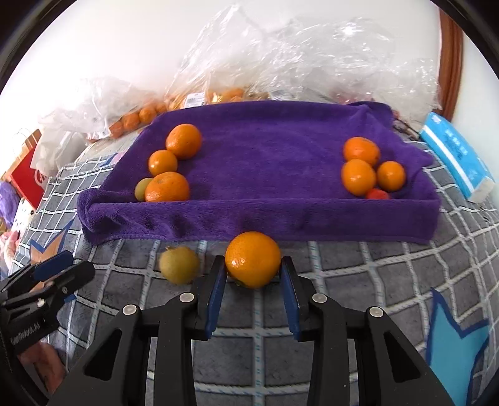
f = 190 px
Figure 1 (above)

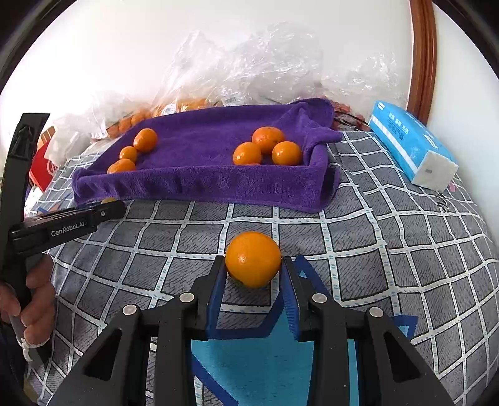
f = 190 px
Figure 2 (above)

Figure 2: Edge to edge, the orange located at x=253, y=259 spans 3.3cm.
